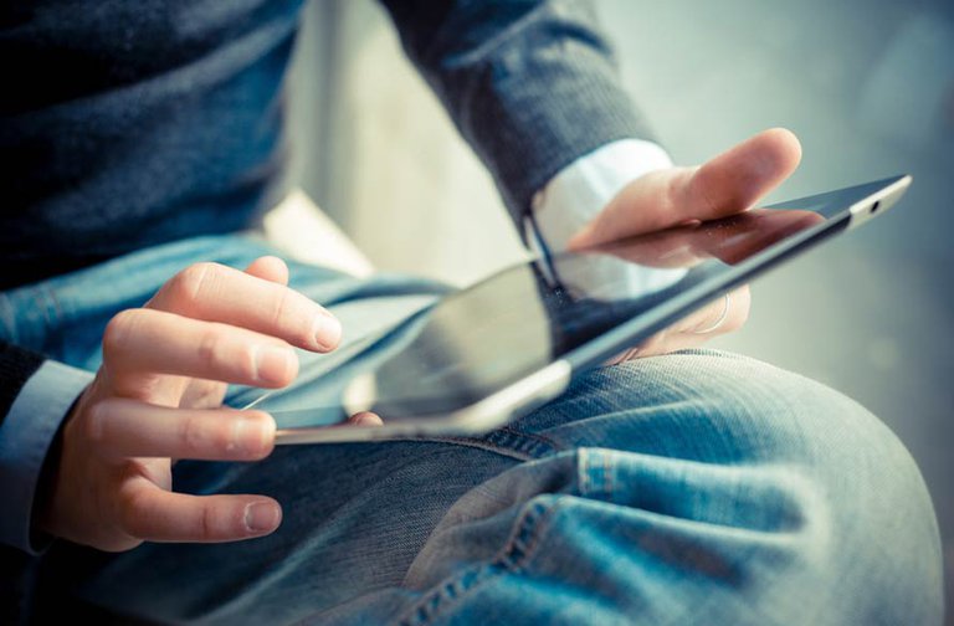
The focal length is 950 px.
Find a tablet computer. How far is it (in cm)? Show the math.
Pixel: (564, 319)
Edge pixels: (276, 439), (907, 180)
Size in the image = sqrt((907 - 276)^2 + (439 - 180)^2) = 682 px
Physical size ≈ 23.0 cm
Distance from the camera = focal length * physical size / size in the image = 950 * 23.0 / 682 = 32.0 cm
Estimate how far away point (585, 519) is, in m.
0.293
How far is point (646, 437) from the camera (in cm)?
32.3
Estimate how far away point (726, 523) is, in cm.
29.9
